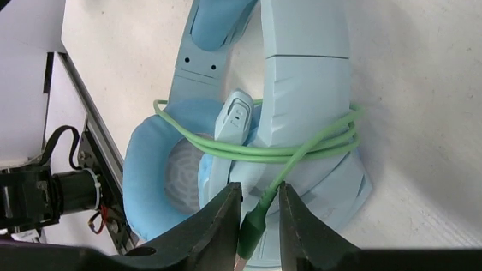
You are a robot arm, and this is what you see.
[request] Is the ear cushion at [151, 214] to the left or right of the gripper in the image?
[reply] left
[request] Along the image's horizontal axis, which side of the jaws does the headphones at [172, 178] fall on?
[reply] left
